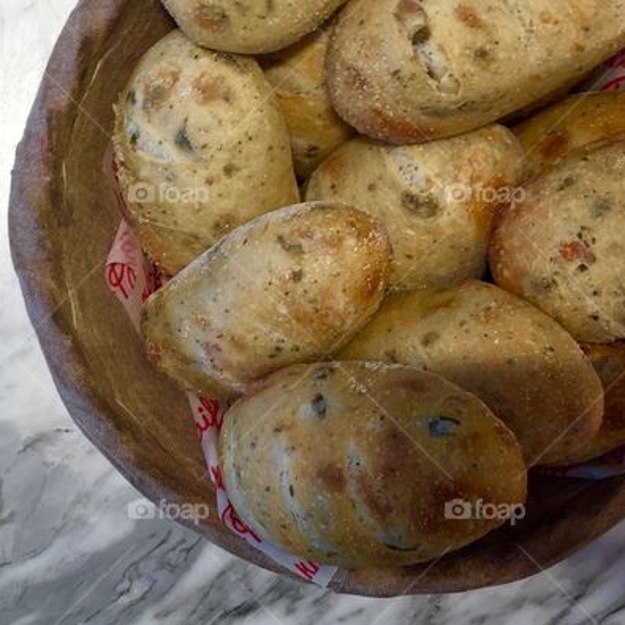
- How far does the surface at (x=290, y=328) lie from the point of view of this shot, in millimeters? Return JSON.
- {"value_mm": 512}
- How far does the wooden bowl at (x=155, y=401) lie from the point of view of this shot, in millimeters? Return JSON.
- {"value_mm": 557}
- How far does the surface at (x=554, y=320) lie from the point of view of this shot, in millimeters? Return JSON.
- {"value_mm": 519}
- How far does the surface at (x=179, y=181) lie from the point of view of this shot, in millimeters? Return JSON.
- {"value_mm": 533}
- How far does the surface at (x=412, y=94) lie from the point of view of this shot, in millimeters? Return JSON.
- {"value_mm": 506}
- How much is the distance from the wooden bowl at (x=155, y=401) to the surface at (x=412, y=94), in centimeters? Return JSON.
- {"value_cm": 13.5}
